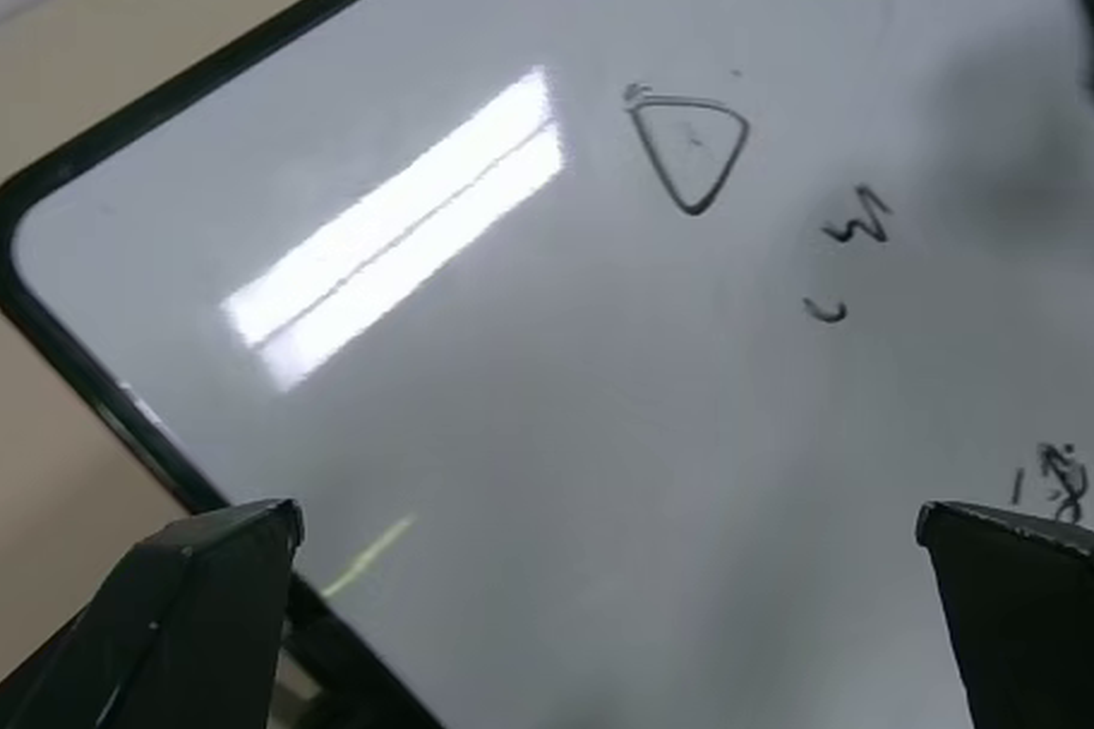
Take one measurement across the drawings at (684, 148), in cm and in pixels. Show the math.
Actual size ≈ 1.9 cm
Opposite edges: (629, 117), (728, 172)
Size in pixels = √((728 - 629)² + (172 - 117)²) = 113 px
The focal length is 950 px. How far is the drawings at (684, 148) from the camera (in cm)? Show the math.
Distance from the camera = focal length × actual size / size in pixels = 950 × 1.9 / 113 = 16.0 cm
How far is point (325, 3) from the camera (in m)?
0.140
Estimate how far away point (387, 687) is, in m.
0.119
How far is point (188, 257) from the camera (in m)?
0.124
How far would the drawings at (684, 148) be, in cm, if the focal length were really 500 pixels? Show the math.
Distance from the camera = focal length × actual size / size in pixels = 500 × 1.9 / 113 = 8.4 cm
